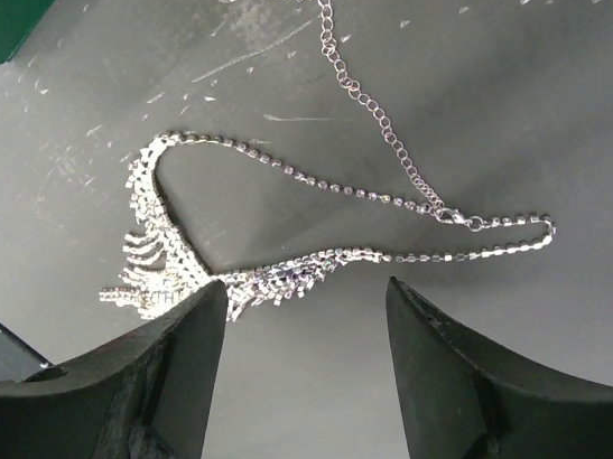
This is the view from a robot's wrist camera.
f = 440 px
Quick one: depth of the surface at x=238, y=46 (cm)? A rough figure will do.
12 cm
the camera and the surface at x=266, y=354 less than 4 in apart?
no
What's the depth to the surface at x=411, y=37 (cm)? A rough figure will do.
12 cm
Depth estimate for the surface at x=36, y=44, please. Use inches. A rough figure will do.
5 in
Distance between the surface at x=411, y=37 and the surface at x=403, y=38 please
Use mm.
2 mm
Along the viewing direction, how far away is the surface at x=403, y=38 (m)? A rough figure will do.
0.12 m
